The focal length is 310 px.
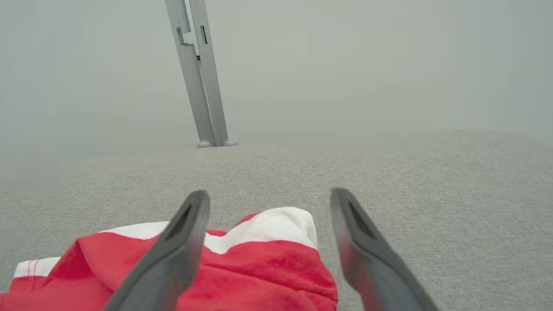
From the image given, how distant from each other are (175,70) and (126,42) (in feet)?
0.382

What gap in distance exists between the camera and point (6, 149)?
78.0 centimetres

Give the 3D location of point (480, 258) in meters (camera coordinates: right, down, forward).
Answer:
(0.156, 0.079, 0.237)

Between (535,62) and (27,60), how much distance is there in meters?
1.102

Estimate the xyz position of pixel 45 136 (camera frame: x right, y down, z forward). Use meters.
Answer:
(-0.596, -0.049, 0.761)

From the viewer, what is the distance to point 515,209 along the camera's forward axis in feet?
0.934

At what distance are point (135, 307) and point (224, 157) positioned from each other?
355 mm

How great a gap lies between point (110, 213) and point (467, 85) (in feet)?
2.383

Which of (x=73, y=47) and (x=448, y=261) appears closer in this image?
(x=448, y=261)

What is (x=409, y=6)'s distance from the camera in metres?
0.618

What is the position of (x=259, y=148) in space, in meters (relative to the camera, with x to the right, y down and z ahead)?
(-0.024, -0.010, 0.438)

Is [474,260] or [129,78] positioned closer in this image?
[474,260]

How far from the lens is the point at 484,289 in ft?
0.701

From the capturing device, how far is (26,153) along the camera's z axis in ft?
2.570

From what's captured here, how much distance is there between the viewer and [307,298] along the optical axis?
0.152 meters

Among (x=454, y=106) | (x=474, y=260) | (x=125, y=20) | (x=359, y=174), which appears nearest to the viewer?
(x=474, y=260)

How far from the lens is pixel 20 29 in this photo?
64.2 cm

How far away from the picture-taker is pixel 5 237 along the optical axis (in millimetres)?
292

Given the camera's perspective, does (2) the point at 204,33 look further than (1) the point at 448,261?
Yes

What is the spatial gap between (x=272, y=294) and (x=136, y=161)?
348 millimetres

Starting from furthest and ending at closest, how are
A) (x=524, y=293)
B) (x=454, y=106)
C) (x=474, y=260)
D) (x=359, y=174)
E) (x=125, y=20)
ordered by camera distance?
(x=454, y=106)
(x=125, y=20)
(x=359, y=174)
(x=474, y=260)
(x=524, y=293)

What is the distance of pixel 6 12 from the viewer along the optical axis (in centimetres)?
62.6

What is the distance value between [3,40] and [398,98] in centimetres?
88.4
